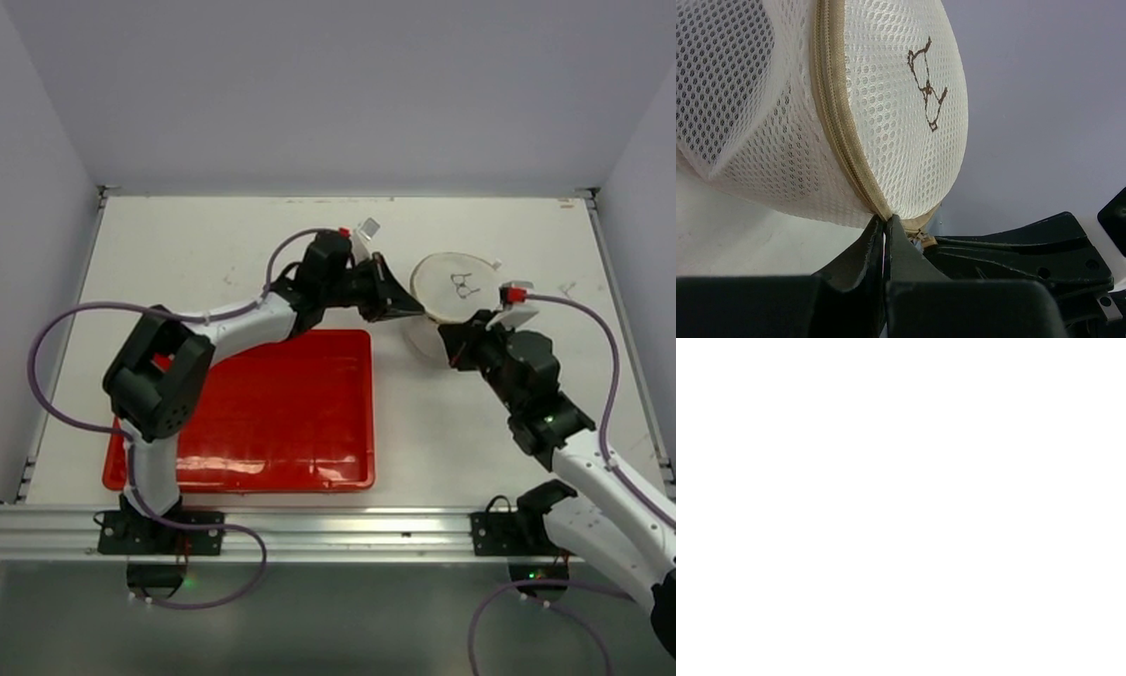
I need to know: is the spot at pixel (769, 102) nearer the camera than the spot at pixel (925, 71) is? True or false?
True.
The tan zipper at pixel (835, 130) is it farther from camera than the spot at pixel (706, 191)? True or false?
False.
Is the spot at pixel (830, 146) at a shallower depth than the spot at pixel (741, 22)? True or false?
True.
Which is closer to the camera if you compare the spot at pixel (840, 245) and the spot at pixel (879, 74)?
The spot at pixel (879, 74).
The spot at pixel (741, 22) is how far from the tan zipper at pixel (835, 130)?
8.6 cm.
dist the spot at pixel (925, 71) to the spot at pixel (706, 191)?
18.8 cm.
